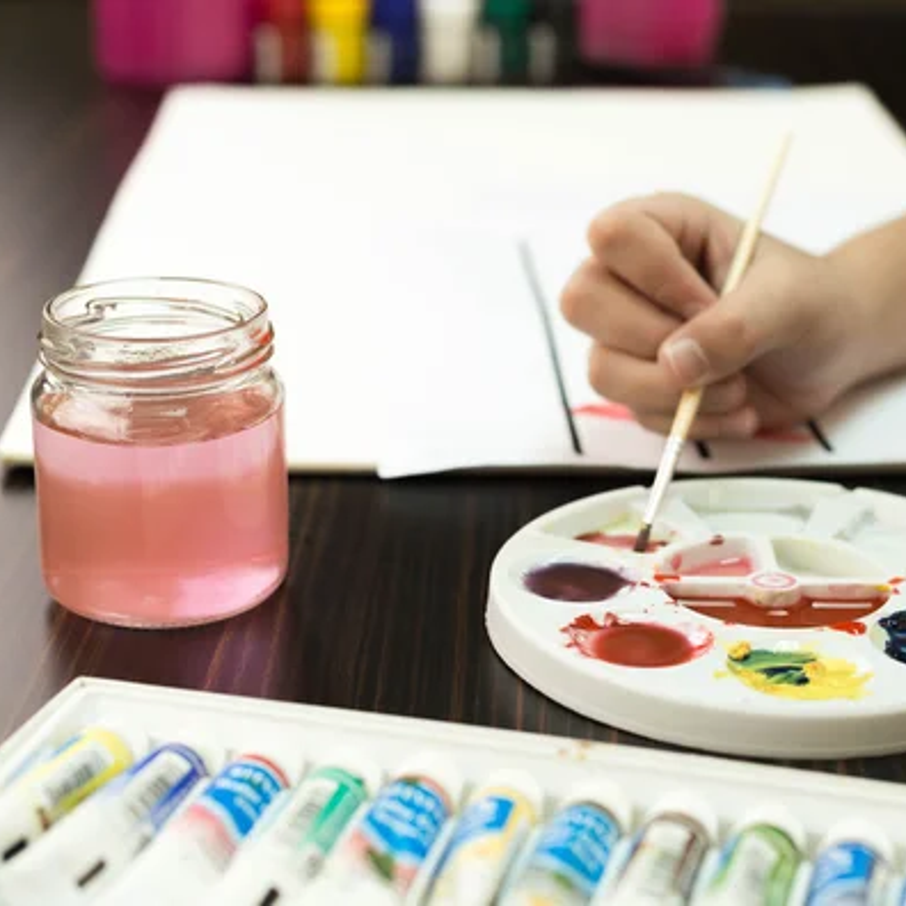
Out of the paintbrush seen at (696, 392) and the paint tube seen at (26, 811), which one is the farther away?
paintbrush
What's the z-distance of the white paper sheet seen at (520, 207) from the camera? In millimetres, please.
1118
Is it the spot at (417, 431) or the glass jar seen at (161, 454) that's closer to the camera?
glass jar seen at (161, 454)
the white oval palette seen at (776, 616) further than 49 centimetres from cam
yes
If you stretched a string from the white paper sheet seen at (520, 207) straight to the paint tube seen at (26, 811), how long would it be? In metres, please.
0.535
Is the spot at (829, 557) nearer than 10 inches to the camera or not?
no
